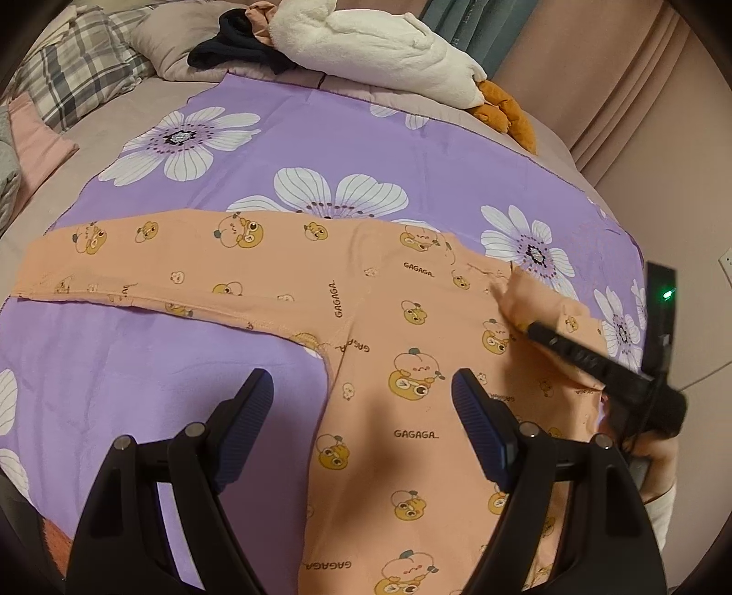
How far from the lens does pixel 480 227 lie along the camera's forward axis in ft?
1.260

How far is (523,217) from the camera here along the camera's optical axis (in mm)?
465

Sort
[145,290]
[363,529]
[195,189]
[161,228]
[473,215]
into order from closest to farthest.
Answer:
[363,529] < [145,290] < [161,228] < [195,189] < [473,215]

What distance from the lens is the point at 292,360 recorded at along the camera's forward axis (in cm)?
19.6

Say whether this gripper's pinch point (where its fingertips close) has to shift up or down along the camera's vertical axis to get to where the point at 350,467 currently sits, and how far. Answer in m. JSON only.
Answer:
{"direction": "down", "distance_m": 0.074}

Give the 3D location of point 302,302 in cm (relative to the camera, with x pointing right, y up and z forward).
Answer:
(-5.1, -0.2, 21.8)

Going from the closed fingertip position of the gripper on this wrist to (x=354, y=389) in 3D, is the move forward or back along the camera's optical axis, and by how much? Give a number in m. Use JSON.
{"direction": "forward", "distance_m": 0.062}

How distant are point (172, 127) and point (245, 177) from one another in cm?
21.4

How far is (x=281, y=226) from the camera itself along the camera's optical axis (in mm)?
255

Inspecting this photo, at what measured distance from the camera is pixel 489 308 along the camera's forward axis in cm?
28.7

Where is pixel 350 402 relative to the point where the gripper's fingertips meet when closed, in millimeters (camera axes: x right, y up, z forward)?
(-11, -36, 55)

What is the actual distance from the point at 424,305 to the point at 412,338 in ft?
0.132

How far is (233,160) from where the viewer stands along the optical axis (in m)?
0.293

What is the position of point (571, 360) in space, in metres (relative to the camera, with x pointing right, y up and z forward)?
(0.147, -0.044, 0.160)

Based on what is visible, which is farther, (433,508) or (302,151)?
(302,151)

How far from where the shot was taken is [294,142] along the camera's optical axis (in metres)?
0.354

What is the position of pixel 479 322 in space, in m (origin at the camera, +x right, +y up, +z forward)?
(0.115, -0.024, 0.271)

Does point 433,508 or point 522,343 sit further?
point 522,343

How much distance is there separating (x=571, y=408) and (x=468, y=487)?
179 mm

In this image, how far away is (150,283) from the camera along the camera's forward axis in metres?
0.179

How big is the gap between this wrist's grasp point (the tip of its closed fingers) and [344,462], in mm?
77

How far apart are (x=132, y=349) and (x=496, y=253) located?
42.5 centimetres

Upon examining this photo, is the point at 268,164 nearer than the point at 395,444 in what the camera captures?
No

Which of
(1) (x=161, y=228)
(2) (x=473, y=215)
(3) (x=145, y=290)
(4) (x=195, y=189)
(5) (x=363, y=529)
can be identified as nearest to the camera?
(5) (x=363, y=529)

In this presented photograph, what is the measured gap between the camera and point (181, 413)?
0.146m

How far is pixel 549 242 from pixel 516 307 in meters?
0.272

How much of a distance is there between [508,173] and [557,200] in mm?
145
